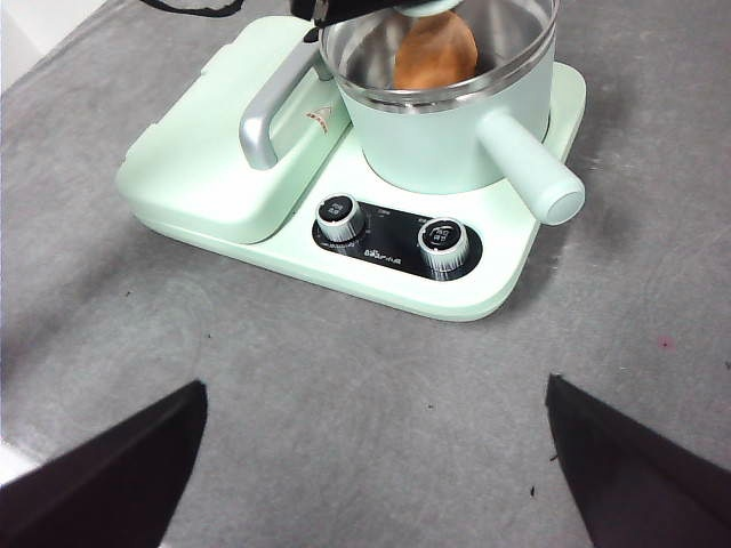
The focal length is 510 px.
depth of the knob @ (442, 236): 0.351 meters
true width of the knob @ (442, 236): 0.033 meters
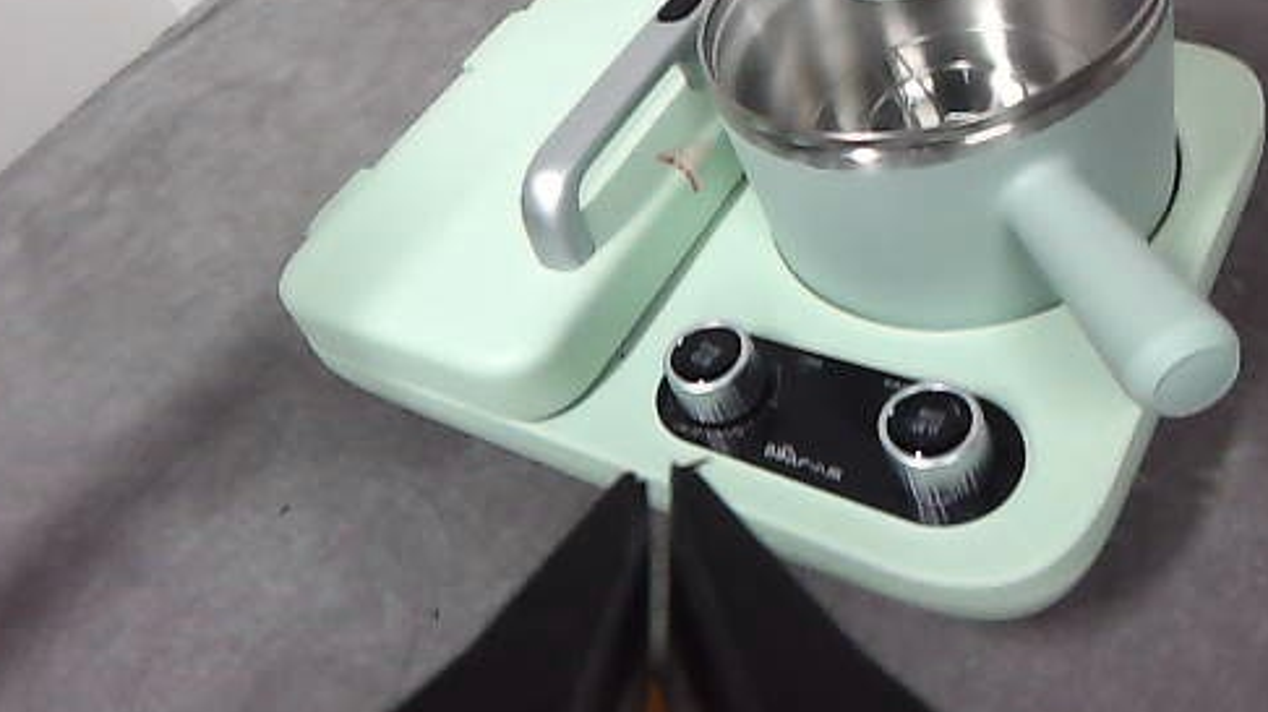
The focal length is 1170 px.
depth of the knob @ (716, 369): 0.415 meters
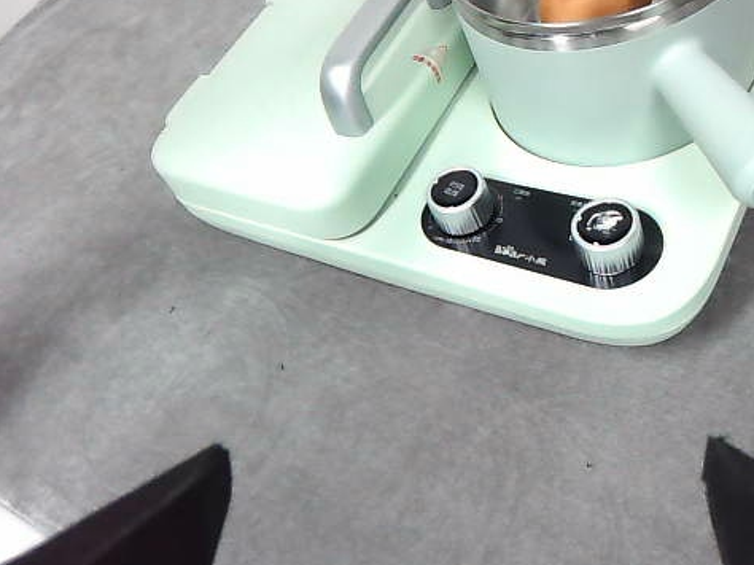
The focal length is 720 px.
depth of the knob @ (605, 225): 0.347 meters
